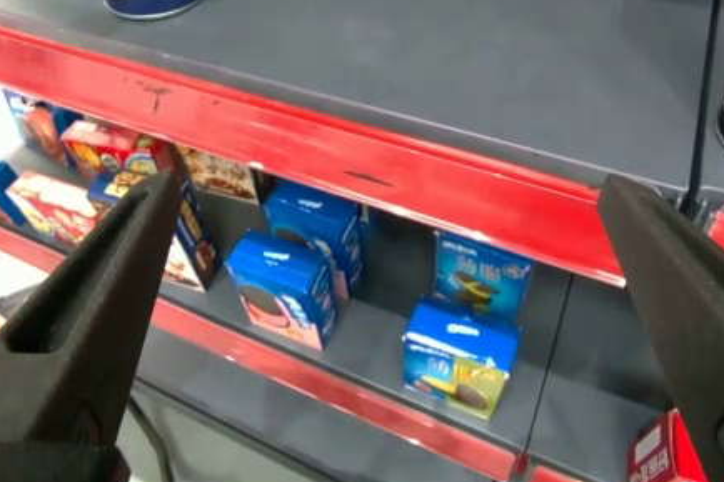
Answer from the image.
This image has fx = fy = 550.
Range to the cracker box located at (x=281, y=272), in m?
0.537 meters
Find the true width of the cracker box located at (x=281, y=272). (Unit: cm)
12.2 centimeters
